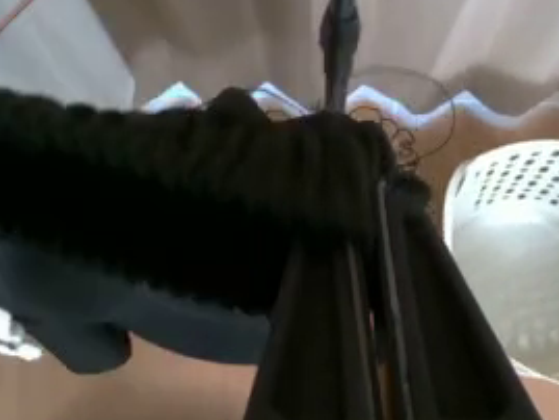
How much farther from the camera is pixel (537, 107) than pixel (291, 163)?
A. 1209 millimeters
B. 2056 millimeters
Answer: A.
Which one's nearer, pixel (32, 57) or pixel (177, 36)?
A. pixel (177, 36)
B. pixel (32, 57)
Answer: B.
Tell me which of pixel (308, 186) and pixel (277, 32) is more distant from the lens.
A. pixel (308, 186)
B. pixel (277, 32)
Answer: B.
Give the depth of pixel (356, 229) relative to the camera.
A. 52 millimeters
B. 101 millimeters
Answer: B.
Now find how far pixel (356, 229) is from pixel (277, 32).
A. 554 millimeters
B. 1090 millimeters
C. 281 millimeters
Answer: B.
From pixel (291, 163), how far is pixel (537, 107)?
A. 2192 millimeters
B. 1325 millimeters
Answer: B.
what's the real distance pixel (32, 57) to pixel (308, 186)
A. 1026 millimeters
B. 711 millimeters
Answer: B.
